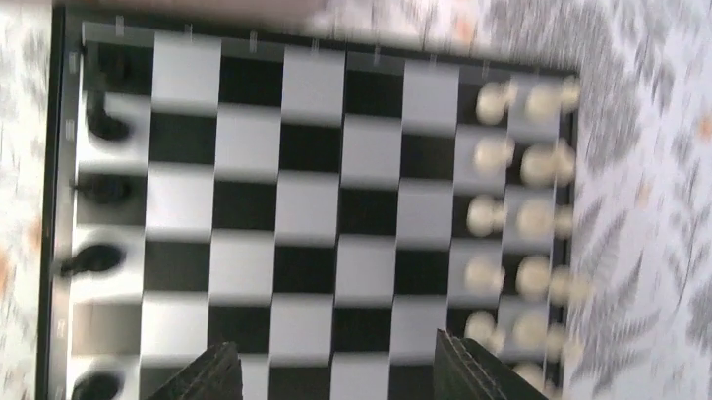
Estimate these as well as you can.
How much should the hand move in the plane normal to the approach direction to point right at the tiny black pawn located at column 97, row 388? Left 4.6 inches, then down 3.4 inches.
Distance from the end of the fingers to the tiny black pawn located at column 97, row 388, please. 6.3 inches.
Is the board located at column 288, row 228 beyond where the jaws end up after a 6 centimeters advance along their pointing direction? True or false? True.
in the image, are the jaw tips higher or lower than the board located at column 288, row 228 Lower.
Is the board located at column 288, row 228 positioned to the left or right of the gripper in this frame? Left.
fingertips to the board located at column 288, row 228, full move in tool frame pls Left 1.2 inches, then down 1.1 inches, then forward 4.8 inches.
